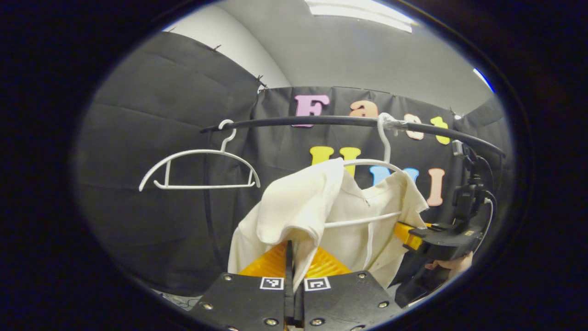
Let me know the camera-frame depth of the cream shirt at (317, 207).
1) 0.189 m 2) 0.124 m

2

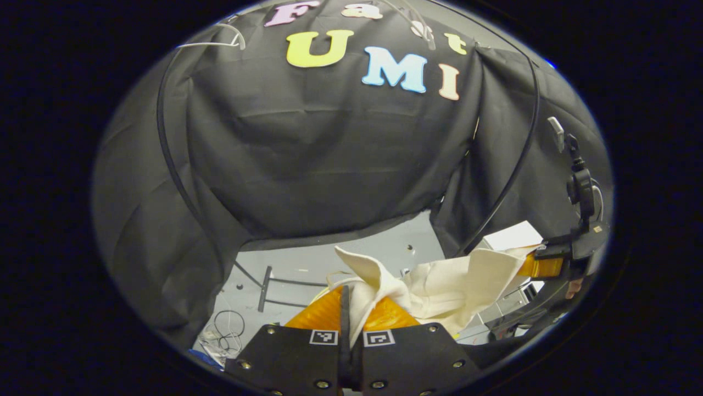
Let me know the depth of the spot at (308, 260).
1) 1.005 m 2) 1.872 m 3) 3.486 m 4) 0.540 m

1

